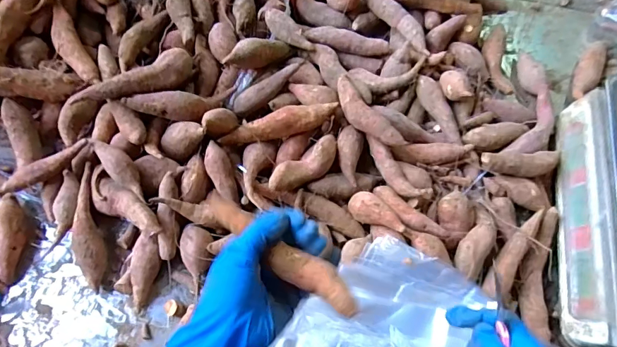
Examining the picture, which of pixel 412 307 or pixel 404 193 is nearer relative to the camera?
pixel 412 307

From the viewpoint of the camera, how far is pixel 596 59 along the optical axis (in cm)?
65.3

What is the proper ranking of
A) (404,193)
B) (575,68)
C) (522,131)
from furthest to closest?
(575,68) > (522,131) > (404,193)

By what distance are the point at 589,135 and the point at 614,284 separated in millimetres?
196

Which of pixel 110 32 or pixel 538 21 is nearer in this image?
pixel 110 32

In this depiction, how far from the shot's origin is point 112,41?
59.5cm

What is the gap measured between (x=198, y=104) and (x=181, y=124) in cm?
3.8

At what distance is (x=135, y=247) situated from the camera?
1.589 feet

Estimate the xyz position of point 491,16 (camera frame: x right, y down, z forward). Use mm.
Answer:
(310, -264, 717)

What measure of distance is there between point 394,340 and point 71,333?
14.53 inches

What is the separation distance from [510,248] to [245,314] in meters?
0.352

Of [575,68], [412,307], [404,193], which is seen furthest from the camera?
[575,68]

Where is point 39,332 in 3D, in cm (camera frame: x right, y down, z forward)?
(-31.4, 18.6, 46.0)

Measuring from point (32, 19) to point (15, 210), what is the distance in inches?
10.08

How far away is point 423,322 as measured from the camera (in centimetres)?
45.7

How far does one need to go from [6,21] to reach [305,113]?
39.8 cm

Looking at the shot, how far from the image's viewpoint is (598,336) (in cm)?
43.9

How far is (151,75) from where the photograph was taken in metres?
0.524

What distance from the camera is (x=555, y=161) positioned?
53.5 centimetres

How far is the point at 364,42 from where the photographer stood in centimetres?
60.9

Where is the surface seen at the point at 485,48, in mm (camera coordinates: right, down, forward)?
(277, -195, 662)

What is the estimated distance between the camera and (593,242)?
0.478m

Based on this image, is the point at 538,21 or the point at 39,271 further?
the point at 538,21
